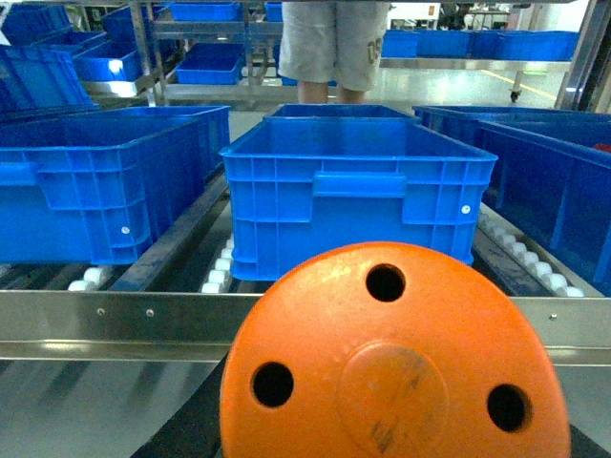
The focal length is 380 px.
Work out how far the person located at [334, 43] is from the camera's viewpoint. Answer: 146.4 centimeters
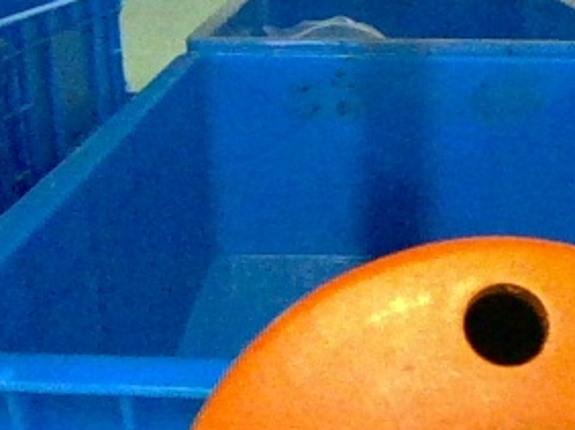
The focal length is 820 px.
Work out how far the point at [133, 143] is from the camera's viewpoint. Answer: 40.4 centimeters
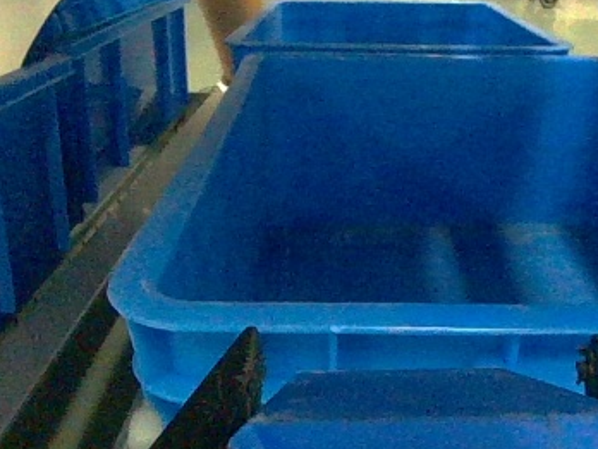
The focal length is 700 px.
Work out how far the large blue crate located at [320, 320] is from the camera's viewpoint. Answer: 19.3 centimeters
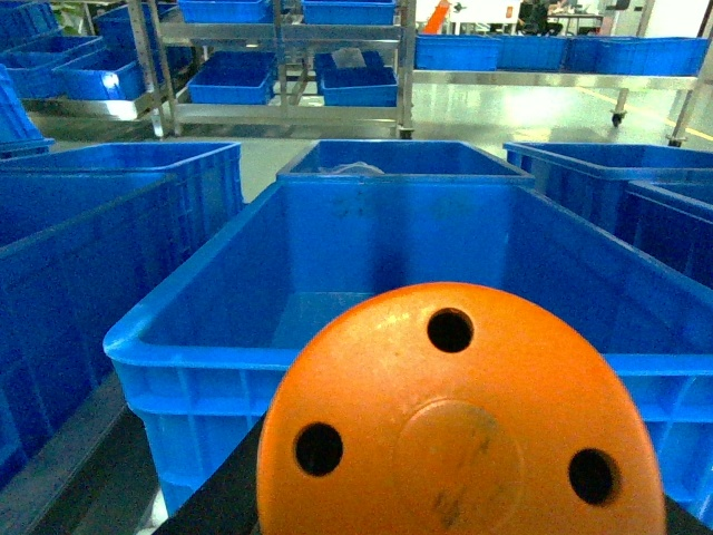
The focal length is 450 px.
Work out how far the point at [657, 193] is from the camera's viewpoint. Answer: 54.1 centimeters
